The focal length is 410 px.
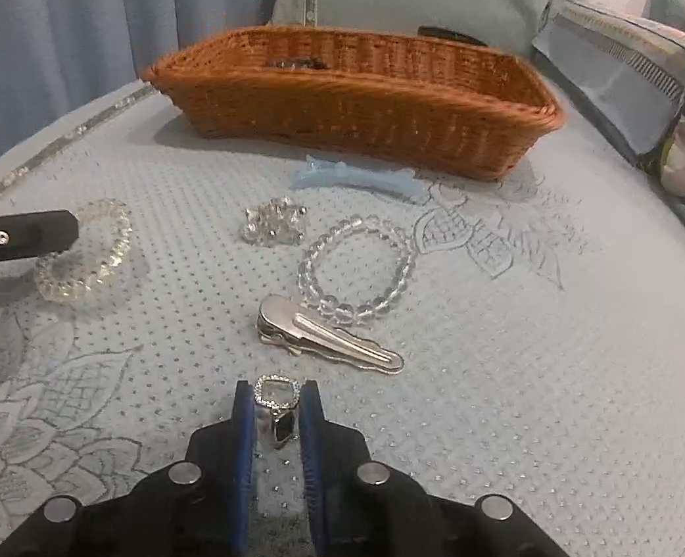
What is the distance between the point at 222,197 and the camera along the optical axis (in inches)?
8.87

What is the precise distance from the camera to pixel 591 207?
0.26 m

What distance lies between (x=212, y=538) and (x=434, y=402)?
9.5cm

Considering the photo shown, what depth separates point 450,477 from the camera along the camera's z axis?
0.382 feet

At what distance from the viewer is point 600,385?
0.478ft

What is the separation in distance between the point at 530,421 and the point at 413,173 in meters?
0.17

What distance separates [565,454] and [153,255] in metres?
0.20

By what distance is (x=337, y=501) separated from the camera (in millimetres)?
73

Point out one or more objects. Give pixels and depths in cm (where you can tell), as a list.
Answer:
- light blue hair clip (359, 177): 23.1 cm
- silver hair clip (326, 335): 14.5 cm
- square stone (277, 408): 12.4 cm
- brown wicker basket (365, 95): 21.4 cm
- crystal ornament (273, 223): 20.7 cm
- clear bead bracelet (359, 273)

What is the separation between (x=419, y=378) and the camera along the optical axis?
144 mm

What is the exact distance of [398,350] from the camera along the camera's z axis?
153mm

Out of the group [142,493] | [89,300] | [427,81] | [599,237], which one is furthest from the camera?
[427,81]

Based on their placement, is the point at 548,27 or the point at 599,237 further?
the point at 548,27

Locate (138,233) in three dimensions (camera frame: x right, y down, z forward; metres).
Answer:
(-0.108, -0.025, 0.197)

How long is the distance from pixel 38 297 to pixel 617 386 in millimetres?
277

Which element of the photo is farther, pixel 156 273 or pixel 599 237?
pixel 599 237

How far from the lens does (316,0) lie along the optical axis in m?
0.96

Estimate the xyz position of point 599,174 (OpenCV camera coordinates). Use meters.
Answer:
(0.252, -0.100, 0.324)
